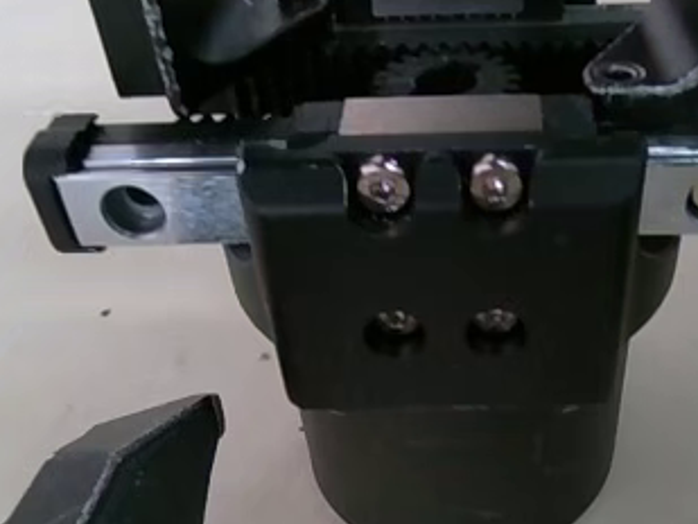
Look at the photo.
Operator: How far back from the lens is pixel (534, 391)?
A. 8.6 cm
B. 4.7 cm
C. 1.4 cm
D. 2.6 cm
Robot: A
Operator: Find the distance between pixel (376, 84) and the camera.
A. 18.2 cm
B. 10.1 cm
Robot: B
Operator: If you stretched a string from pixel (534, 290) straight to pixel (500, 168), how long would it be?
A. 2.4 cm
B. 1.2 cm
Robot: B
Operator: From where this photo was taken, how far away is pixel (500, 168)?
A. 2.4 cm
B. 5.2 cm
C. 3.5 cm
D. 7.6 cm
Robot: D
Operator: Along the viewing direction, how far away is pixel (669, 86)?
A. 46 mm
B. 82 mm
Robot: B
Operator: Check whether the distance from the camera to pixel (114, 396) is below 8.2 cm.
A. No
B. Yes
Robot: A
